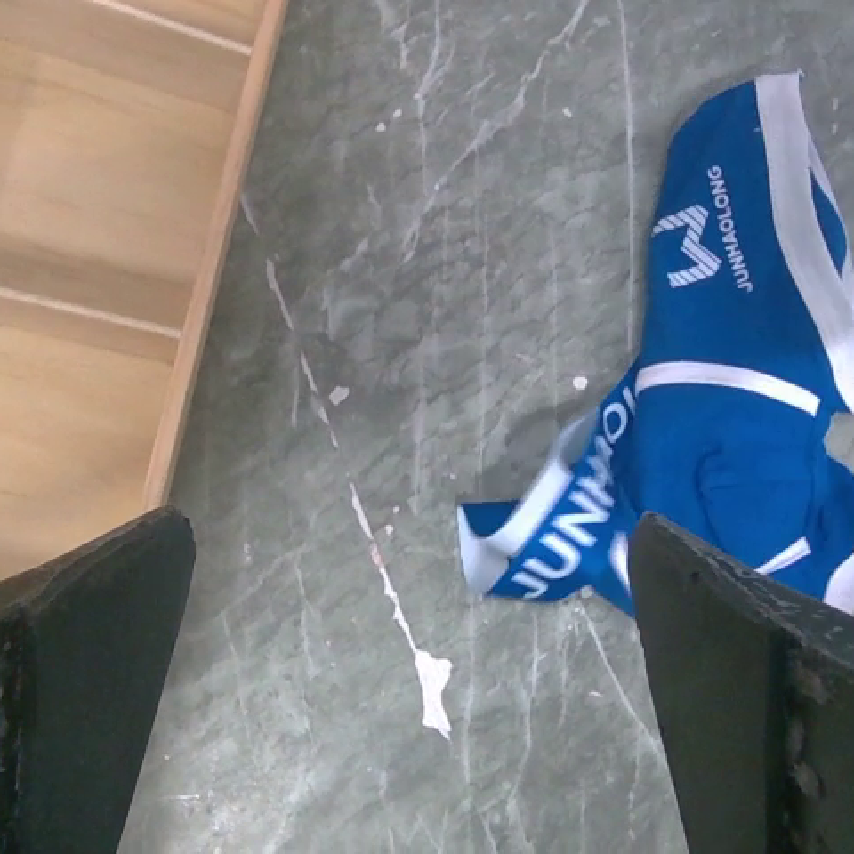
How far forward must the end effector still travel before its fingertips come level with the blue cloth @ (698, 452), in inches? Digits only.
5.3
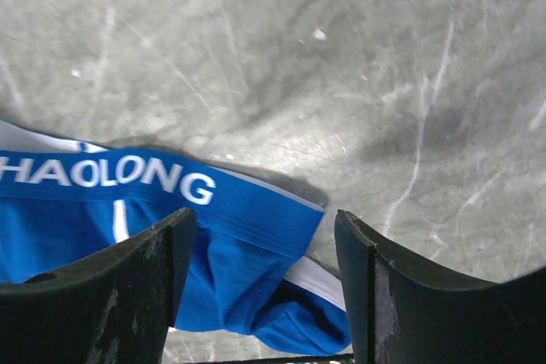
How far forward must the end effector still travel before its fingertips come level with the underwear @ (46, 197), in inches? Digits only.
1.3
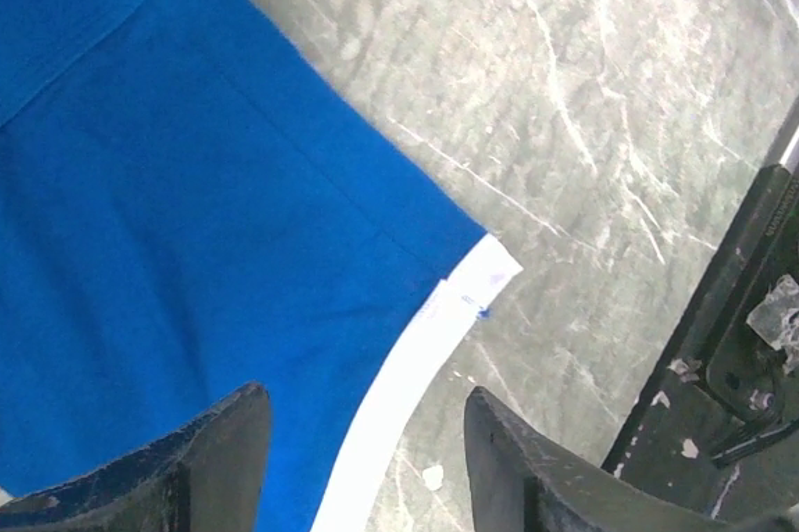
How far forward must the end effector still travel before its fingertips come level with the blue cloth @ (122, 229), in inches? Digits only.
2.7
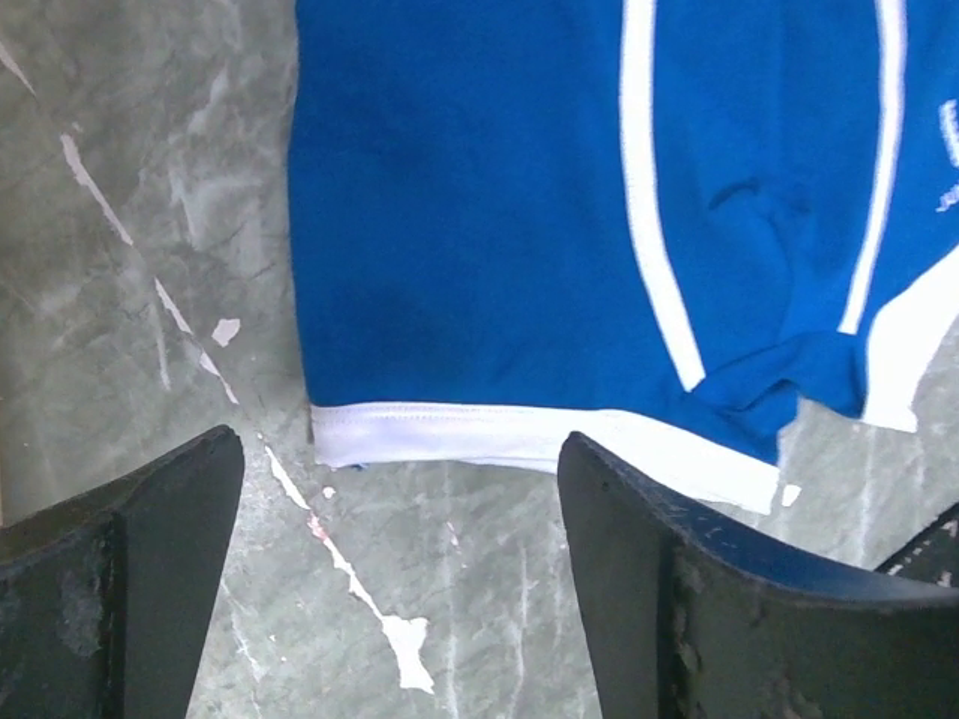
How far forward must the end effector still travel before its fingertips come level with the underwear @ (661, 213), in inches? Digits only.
3.6
